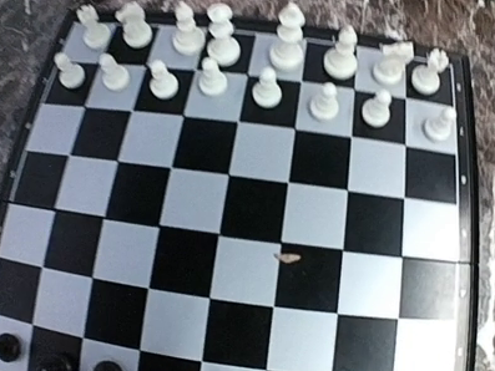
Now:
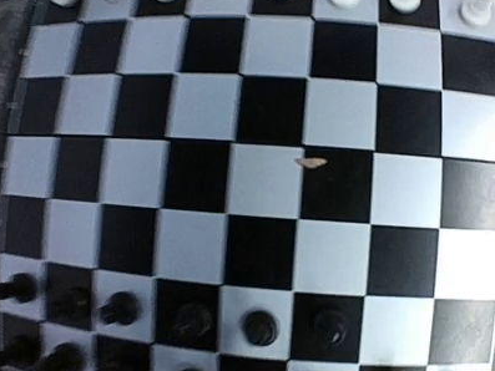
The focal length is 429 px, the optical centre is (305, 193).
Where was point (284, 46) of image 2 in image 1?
[269, 152]
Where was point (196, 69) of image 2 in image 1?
[189, 165]
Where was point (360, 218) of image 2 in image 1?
[329, 308]
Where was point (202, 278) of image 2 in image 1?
[184, 354]
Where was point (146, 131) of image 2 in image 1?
[140, 217]
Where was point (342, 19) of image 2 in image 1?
[320, 131]
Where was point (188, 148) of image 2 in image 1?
[178, 237]
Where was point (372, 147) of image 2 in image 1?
[341, 247]
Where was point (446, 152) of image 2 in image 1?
[406, 252]
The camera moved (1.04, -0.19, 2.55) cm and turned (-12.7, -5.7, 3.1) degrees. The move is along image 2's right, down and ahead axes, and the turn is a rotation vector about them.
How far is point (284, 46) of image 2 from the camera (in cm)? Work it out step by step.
Match in image 1: (269, 152)
Lens distortion: too large to triangulate
Depth ≈ 19.3 cm
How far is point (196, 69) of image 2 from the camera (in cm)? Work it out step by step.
Match in image 1: (189, 165)
Lens distortion: too large to triangulate
Depth ≈ 19.3 cm
